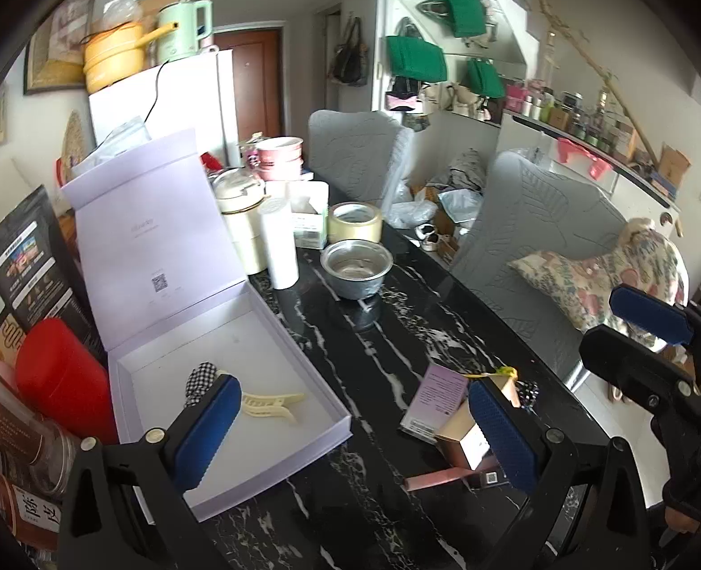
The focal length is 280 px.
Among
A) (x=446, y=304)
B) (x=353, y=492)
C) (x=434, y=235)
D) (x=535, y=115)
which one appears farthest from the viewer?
(x=434, y=235)

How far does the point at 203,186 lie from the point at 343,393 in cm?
33.3

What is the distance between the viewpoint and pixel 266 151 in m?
0.424

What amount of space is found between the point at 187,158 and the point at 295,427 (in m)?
0.397

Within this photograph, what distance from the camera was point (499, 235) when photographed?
512 millimetres

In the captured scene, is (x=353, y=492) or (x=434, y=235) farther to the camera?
(x=434, y=235)

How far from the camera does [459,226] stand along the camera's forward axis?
1.591m

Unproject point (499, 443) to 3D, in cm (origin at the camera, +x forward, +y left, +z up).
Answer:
(7.2, -5.1, -5.4)

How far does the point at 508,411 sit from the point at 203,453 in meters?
0.104

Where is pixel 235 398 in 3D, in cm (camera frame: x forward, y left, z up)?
(9.8, 4.7, -4.6)

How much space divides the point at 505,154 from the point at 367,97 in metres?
1.655

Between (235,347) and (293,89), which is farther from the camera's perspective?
(293,89)

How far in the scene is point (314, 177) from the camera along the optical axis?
784 mm

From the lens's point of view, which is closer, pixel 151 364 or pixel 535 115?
pixel 151 364

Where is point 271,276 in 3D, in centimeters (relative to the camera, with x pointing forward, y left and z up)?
(40.1, 11.8, 1.4)

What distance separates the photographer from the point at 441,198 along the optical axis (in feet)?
5.735

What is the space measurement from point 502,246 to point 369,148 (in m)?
0.399

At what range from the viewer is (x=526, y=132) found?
3.772 feet

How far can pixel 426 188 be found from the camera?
6.316 feet

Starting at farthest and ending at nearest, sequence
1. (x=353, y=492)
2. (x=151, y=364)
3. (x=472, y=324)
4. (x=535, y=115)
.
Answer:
(x=535, y=115) > (x=472, y=324) > (x=151, y=364) > (x=353, y=492)

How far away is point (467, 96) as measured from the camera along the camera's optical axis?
69.54 inches

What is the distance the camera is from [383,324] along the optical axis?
36.7cm

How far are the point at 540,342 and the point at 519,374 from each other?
195 millimetres
